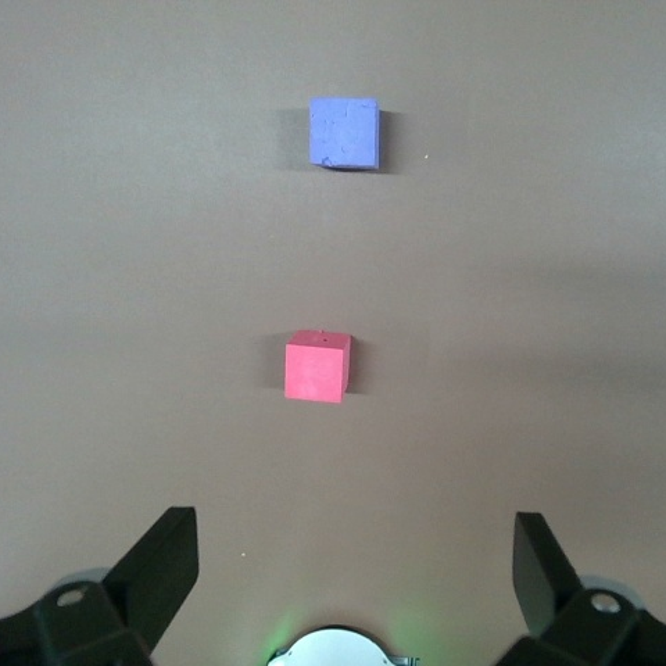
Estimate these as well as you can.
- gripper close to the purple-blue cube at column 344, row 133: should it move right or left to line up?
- left
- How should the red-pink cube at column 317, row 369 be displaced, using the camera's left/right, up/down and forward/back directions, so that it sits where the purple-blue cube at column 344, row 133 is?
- 3.4 centimeters right, then 22.2 centimeters up, then 6.4 centimeters back
